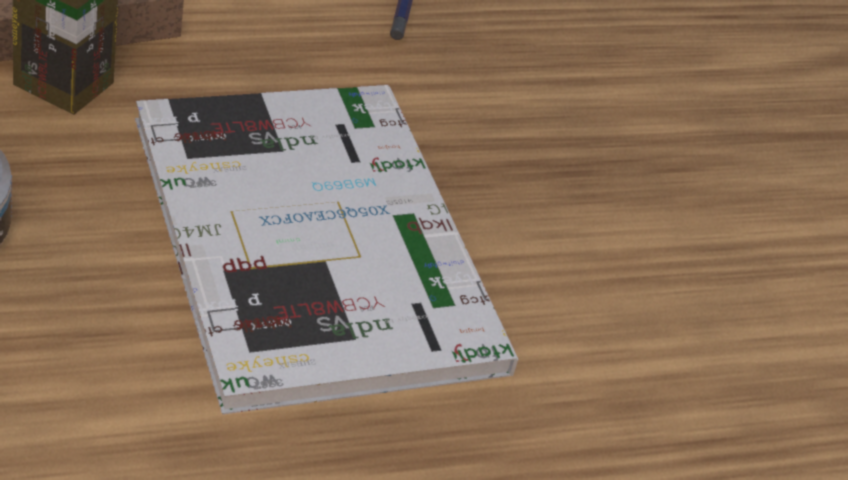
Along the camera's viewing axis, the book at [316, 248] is 79.2 centimetres out.
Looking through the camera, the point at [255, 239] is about 78.9 centimetres away.
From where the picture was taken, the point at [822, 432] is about 77.9 centimetres away.
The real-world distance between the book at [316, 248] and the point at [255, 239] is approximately 3.1 centimetres.
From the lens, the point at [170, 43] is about 91.4 centimetres away.
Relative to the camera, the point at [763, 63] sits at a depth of 100.6 centimetres.
